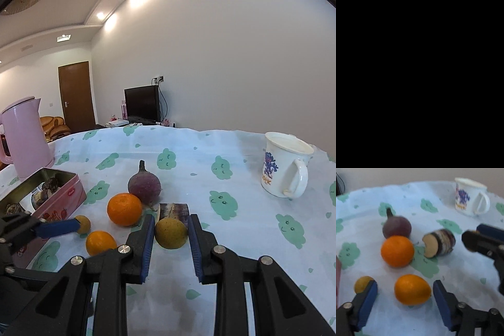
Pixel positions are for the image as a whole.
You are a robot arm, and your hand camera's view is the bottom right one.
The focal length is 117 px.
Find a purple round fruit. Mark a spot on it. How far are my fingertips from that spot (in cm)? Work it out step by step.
Where the fingertips would meet: pixel (405, 283), depth ≈ 13.1 cm
Purple round fruit: pixel (396, 227), depth ≈ 17.7 cm
Ahead = object depth - fingertip depth = 17.7 - 13.1 = 4.6 cm
Right of the fingertips ≈ -1.3 cm
Down from the fingertips ≈ -7.4 cm
Straight-line distance = √(ahead² + right² + down²) = √(4.6² + (-1.3)² + (-7.4)²) = 8.8 cm
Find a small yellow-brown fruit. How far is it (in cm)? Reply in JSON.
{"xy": [363, 283], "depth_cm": 12.8}
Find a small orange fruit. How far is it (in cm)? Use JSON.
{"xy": [411, 290], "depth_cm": 11.4}
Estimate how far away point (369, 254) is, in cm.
19.1
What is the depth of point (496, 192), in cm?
82.7
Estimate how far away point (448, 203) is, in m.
0.333
